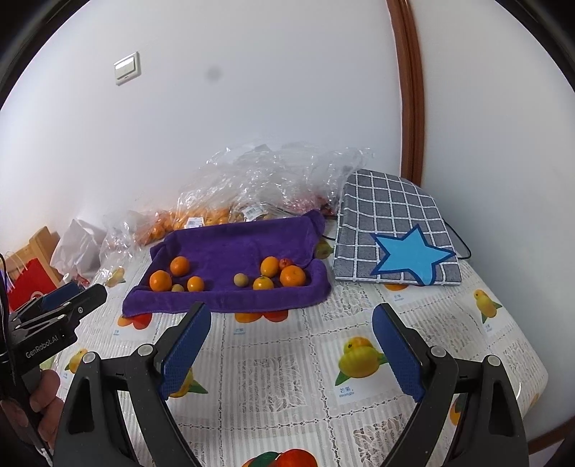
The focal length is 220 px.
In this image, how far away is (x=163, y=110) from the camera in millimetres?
457

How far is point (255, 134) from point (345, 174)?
273 mm

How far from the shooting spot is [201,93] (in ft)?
1.497

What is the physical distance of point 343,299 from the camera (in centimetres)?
33.0

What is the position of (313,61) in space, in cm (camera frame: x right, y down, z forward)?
(6.0, -49.2, 44.3)

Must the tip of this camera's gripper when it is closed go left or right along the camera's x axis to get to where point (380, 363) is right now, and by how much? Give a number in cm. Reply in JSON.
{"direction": "right", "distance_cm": 11.0}

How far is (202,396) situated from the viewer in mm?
215

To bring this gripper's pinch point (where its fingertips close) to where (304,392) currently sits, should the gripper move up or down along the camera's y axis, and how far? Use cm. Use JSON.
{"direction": "down", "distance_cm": 13.7}

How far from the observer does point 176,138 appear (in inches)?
20.10

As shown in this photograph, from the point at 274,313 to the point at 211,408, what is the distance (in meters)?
0.169

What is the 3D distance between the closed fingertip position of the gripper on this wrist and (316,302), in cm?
20.9

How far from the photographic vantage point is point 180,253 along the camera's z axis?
1.531ft

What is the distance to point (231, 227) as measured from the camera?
19.10 inches

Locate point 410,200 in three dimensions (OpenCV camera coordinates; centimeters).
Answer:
(27.7, -10.4, 45.8)

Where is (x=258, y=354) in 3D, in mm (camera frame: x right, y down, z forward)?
(-44, 147, 267)

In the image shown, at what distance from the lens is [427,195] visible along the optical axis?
46.8 cm

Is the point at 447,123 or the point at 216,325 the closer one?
the point at 216,325

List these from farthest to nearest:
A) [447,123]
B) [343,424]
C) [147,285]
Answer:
[447,123] > [147,285] > [343,424]

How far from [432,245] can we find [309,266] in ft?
0.801

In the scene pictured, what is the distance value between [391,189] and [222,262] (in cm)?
41.6

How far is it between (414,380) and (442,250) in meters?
0.373

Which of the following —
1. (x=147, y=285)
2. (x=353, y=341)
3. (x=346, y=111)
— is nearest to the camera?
(x=353, y=341)

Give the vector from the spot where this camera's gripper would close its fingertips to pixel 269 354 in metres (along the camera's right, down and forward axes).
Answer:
(-0.031, 0.109, 0.137)

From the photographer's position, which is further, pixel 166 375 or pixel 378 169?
pixel 378 169

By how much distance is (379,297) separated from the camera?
0.320 metres

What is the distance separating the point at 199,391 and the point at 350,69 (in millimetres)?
773
